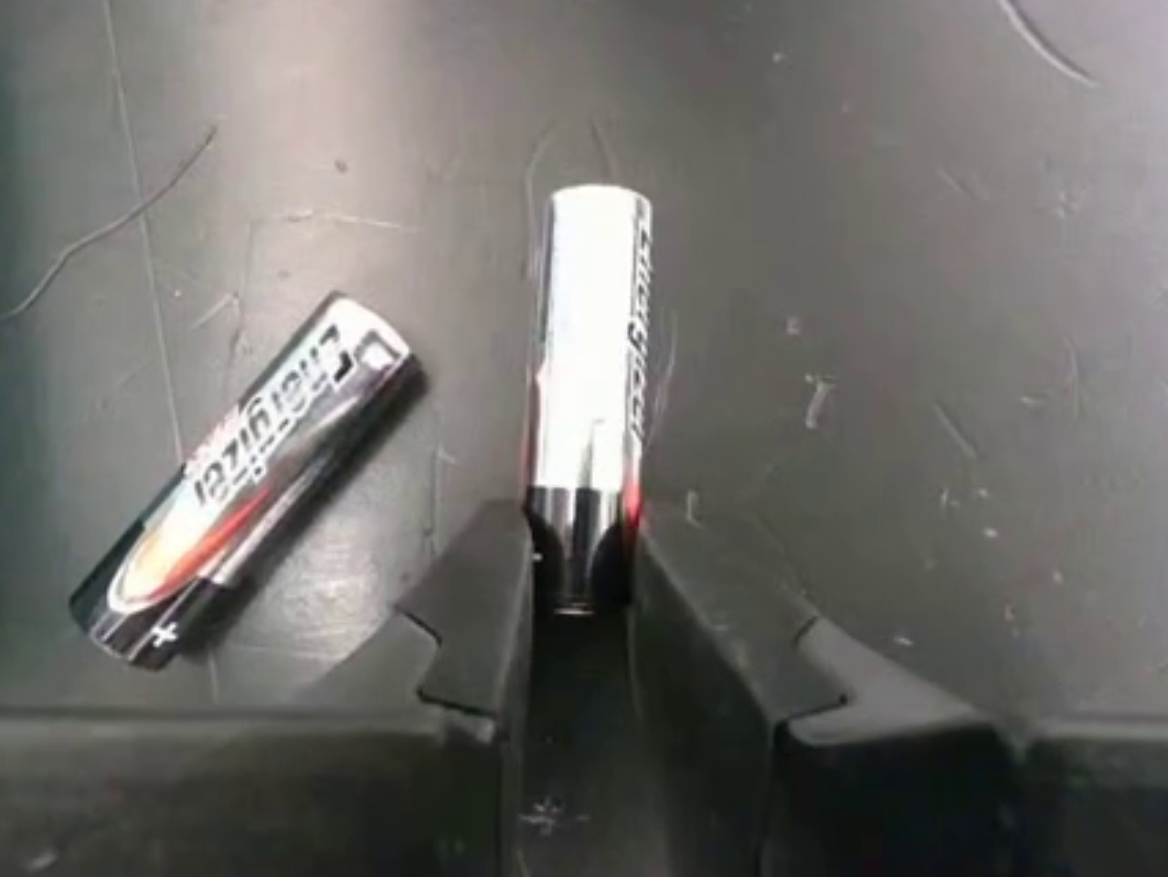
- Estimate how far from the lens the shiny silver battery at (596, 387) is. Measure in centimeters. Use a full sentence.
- In this image, the depth of the shiny silver battery at (596, 387) is roughly 10.1 cm.
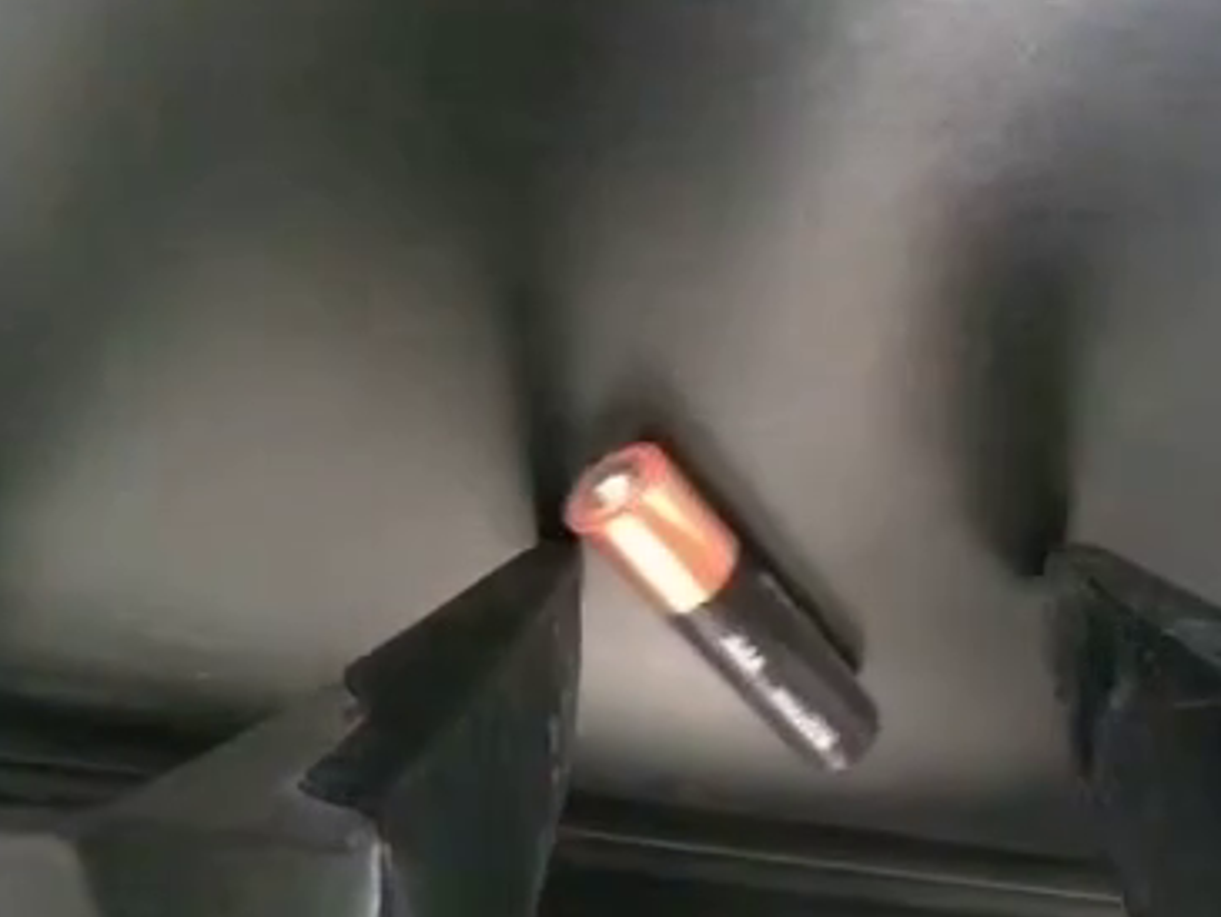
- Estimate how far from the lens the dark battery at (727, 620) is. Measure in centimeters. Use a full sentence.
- In this image, the depth of the dark battery at (727, 620) is roughly 10.3 cm.
